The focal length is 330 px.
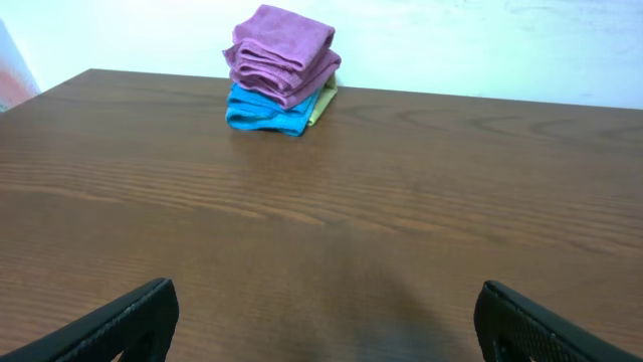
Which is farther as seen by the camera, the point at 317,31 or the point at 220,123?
the point at 220,123

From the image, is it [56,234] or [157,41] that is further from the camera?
[157,41]

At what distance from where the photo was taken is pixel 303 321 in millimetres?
250

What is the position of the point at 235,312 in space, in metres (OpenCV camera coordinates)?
(-0.069, 0.102, 0.255)

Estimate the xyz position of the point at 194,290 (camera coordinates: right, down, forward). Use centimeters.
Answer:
(-10.7, 9.0, 26.9)

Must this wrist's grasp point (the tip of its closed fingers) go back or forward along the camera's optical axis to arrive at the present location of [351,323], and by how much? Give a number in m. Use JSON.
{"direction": "forward", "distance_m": 0.155}

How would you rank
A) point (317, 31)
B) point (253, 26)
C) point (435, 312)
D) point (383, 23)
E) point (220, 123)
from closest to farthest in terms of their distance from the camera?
point (435, 312) < point (253, 26) < point (317, 31) < point (220, 123) < point (383, 23)

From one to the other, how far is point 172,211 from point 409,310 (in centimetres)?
25.1

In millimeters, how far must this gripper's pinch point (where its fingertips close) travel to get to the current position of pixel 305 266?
199

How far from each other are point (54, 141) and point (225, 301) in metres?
0.37

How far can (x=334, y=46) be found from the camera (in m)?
0.59

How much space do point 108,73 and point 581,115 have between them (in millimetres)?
861

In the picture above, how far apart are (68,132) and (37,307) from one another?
296 millimetres

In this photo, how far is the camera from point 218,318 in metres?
0.25

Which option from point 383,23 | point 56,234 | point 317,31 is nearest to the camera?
point 56,234

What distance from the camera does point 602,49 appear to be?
534 mm

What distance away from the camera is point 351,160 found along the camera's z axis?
1.377 ft

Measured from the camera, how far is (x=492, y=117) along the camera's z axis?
0.52 metres

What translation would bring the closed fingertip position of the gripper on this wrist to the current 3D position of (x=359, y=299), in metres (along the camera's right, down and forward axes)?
(0.030, 0.062, 0.171)

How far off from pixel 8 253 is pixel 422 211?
1.298ft

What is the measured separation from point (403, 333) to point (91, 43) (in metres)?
0.74

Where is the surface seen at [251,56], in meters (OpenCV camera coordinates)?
(-0.091, -0.156, 0.408)

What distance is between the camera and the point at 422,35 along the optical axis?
22.16 inches

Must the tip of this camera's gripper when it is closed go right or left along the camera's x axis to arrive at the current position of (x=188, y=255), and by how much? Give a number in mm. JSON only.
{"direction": "left", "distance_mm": 122}

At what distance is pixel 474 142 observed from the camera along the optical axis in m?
0.46

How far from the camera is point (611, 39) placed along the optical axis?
525 mm
